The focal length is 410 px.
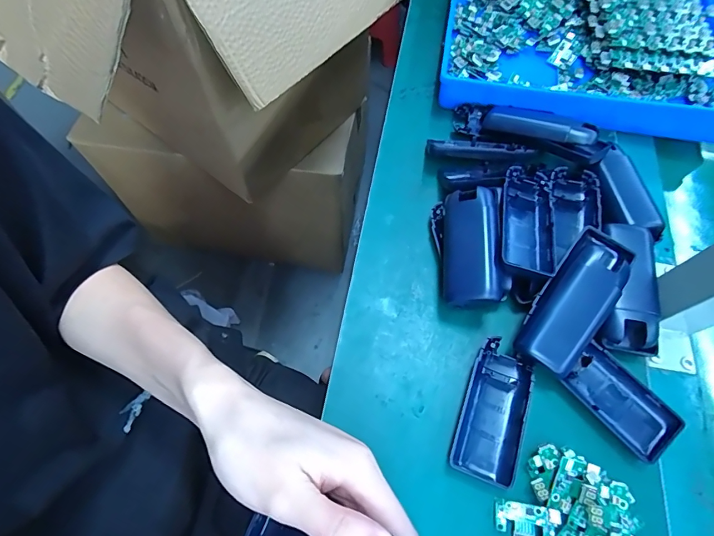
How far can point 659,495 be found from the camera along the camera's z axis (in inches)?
11.21

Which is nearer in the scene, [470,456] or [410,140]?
[470,456]

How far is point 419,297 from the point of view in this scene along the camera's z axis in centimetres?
35.9

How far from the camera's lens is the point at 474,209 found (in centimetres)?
34.2

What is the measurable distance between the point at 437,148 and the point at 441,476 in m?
0.29

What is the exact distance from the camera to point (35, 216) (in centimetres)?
26.8

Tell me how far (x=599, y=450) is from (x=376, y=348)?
0.18m

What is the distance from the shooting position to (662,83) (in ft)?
1.48

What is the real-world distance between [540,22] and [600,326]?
39.3cm

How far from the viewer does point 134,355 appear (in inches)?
10.90

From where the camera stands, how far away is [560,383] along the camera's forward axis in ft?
1.03

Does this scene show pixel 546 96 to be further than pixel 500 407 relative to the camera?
Yes

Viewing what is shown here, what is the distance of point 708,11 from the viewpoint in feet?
1.52

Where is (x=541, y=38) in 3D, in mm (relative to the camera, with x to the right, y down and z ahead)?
(222, -277, 490)

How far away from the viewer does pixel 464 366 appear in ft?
1.08

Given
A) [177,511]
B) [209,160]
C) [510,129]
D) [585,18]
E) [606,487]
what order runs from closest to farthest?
[606,487] < [177,511] < [510,129] < [585,18] < [209,160]

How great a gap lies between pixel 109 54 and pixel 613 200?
0.53 metres

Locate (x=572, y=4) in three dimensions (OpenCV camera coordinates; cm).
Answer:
(26.6, -32.6, 50.3)

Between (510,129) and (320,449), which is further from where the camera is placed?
(510,129)

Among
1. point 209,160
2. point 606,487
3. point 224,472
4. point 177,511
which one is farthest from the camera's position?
point 209,160

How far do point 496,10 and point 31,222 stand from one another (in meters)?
0.55

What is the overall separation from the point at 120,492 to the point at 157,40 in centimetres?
50.0

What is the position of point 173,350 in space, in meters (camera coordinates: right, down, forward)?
(-0.114, 0.051, 0.252)
